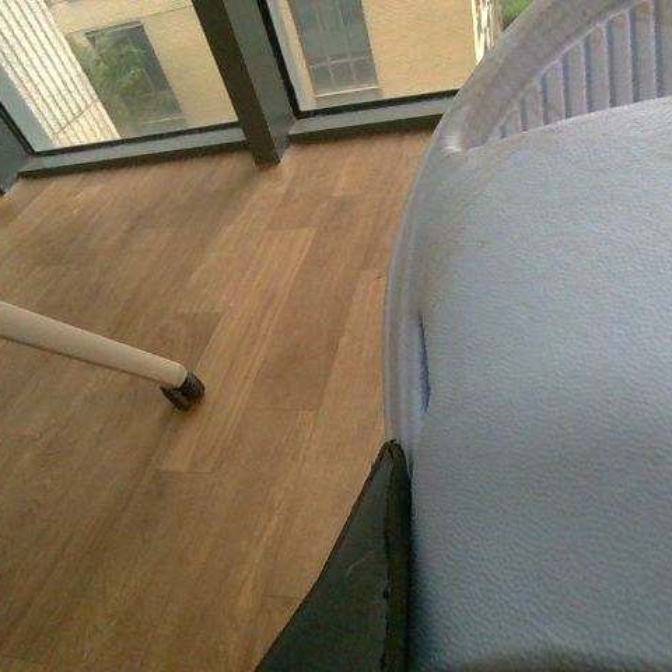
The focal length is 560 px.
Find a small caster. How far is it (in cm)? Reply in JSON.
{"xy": [184, 395], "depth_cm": 80.1}
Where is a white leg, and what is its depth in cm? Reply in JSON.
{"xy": [130, 363], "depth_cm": 72.6}
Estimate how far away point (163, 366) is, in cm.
76.6
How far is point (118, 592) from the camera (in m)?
0.625
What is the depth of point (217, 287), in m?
0.979
